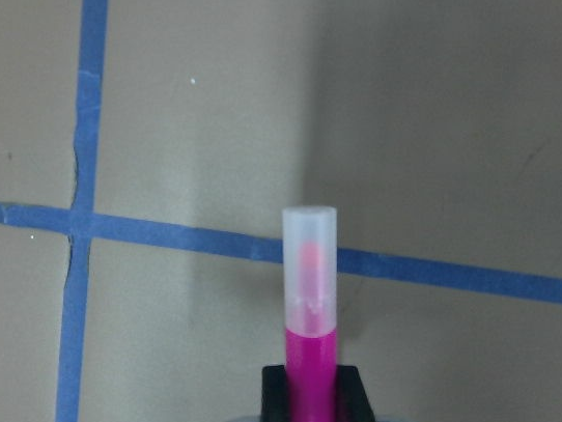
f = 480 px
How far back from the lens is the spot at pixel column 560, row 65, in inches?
7.2

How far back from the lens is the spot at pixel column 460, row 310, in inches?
7.7

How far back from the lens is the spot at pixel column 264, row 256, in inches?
7.8

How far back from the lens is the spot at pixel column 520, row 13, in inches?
7.2

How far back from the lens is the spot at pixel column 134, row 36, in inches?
7.4

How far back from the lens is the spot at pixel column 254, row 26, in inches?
7.3

